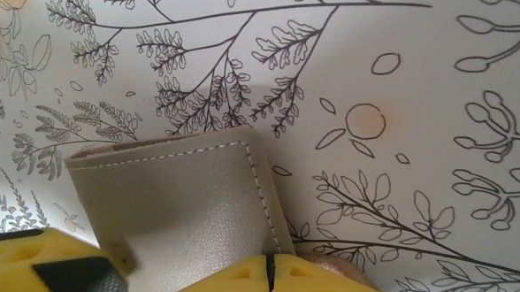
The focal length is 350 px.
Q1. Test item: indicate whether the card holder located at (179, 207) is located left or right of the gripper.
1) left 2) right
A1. 1

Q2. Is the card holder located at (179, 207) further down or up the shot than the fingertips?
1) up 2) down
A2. 1

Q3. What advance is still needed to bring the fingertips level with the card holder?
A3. 1.4 centimeters

